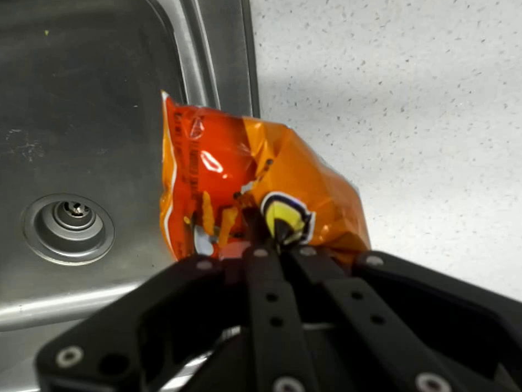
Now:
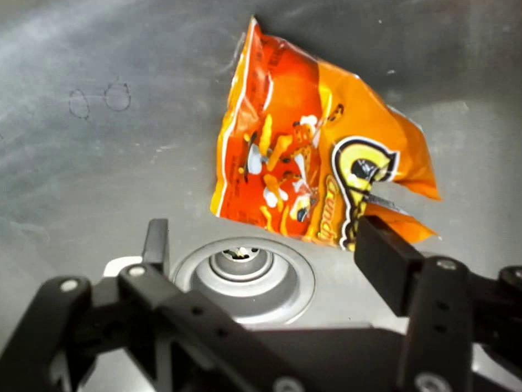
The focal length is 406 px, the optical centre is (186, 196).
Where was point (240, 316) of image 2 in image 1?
[70, 251]
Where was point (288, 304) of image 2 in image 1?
[101, 244]
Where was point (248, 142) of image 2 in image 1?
moved
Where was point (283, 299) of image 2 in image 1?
[98, 240]
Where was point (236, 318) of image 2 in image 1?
[67, 252]
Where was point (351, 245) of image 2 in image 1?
moved
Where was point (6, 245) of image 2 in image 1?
out of view
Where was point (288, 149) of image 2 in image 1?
moved
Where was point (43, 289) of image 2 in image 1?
on the gripper
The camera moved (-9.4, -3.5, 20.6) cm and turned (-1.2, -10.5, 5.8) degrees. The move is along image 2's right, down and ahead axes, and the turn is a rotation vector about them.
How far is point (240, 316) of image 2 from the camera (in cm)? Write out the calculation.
Match in image 1: (70, 251)
Lens distortion: small
With the camera's turn undone = (70, 251) rotated by (1.2, 10.5, -5.8) degrees = (153, 248)
Parallax in x = 153 - 240 = -87 px
Pixels from centre = 153 - 186 = -33 px
Depth = (focal length * move right - pixels from centre * move ahead) / parallax = (406 * (-9.4) - (-33) * 20.6) / (-87) = (-3816.4 - (-679.8)) / (-87) = -3136.6 / (-87) = 36.1 cm
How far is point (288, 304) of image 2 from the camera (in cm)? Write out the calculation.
Match in image 1: (101, 244)
Lens distortion: small
With the camera's turn undone = (101, 244) rotated by (1.2, 10.5, -5.8) degrees = (181, 239)
Parallax in x = 181 - 288 = -107 px
Pixels from centre = 181 - 186 = -5 px
Depth = (focal length * move right - pixels from centre * move ahead) / parallax = (406 * (-9.4) - (-5) * 20.6) / (-107) = (-3816.4 - (-103)) / (-107) = -3713.4 / (-107) = 34.7 cm
